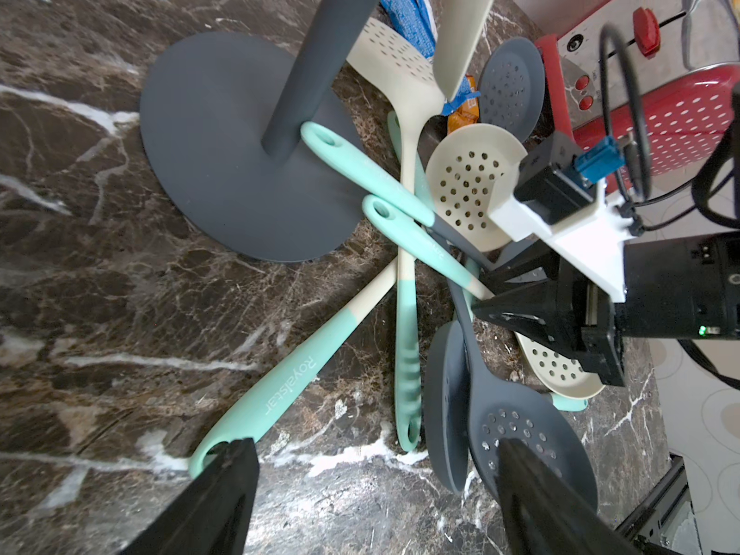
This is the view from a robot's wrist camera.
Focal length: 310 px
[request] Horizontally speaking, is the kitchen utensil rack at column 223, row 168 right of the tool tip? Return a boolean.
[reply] false
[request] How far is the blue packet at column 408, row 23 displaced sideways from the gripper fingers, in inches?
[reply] 1.2 in to the right, more or less.
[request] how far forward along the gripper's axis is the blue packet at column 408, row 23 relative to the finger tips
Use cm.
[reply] Roughly 28.7 cm.
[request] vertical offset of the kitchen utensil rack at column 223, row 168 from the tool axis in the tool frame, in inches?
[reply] Go 2.4 in up.
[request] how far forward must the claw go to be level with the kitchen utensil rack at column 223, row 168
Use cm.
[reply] 12.0 cm.
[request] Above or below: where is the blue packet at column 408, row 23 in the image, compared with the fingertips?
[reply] The blue packet at column 408, row 23 appears above the fingertips in the image.
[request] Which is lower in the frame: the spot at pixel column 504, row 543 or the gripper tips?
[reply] In the frame, the spot at pixel column 504, row 543 appears lower than the gripper tips.
